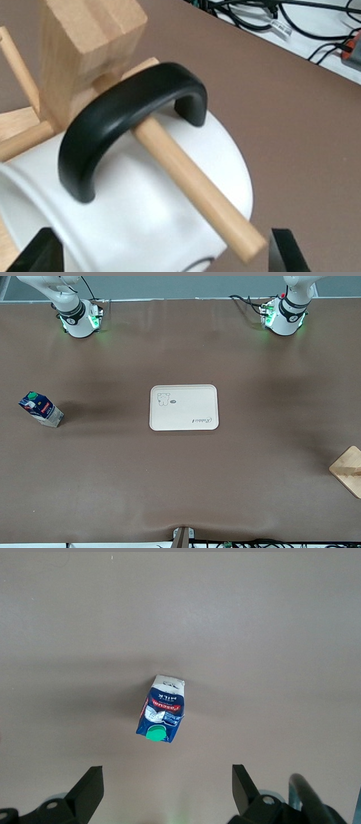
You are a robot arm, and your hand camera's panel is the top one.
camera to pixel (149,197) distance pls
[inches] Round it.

6 inches.

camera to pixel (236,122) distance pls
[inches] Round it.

21 inches.

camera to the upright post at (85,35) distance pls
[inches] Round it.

5 inches.

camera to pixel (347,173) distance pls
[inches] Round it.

22 inches.

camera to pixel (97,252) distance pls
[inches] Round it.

6 inches.

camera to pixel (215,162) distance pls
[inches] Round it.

7 inches.

